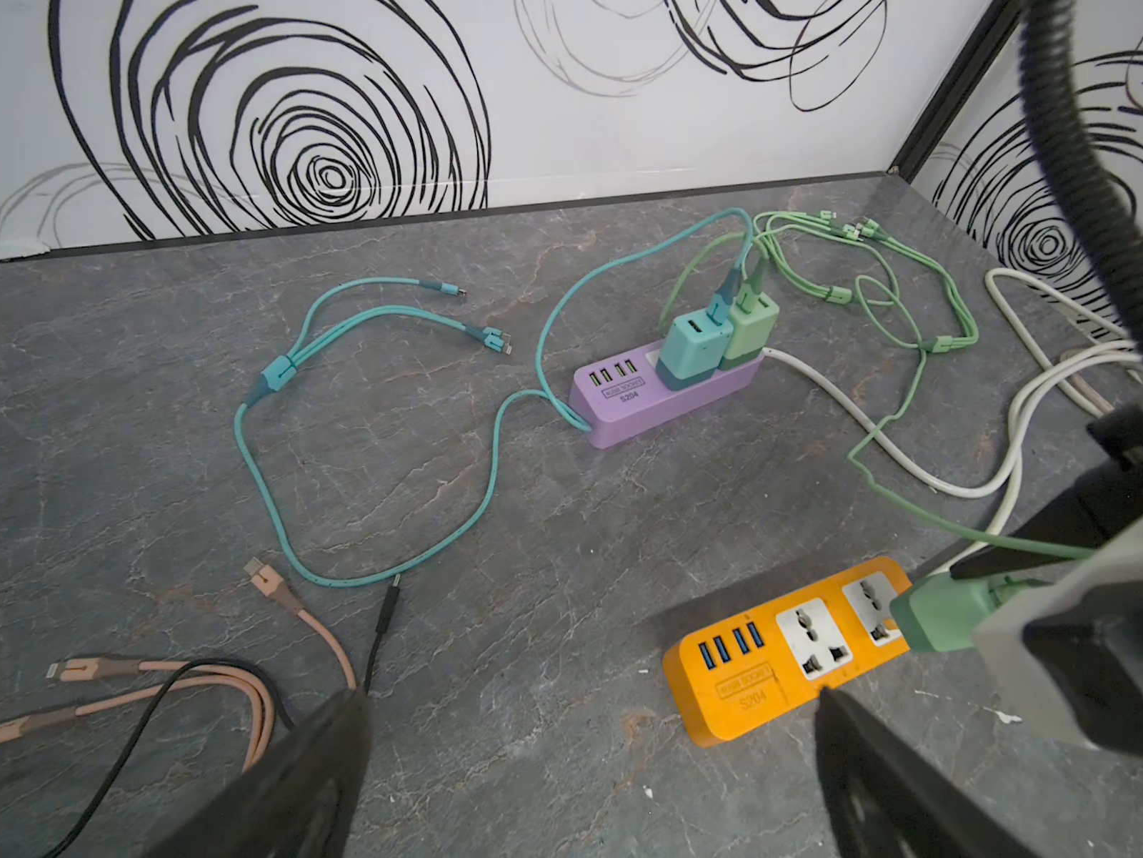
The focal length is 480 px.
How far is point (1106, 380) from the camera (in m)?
0.485
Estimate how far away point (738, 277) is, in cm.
30.6
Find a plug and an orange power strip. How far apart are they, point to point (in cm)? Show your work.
Plug: at (694, 344), depth ≈ 31.3 cm
Orange power strip: at (746, 668), depth ≈ 25.3 cm
Offset in the image plane ≈ 17.1 cm
Depth offset = 31.3 - 25.3 = 6.0 cm
Total distance = √(offset in the image plane² + depth offset²) = √(17.1² + 6.0²) = 18.1 cm
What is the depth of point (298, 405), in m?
0.331
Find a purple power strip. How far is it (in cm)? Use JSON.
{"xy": [622, 400], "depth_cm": 33.6}
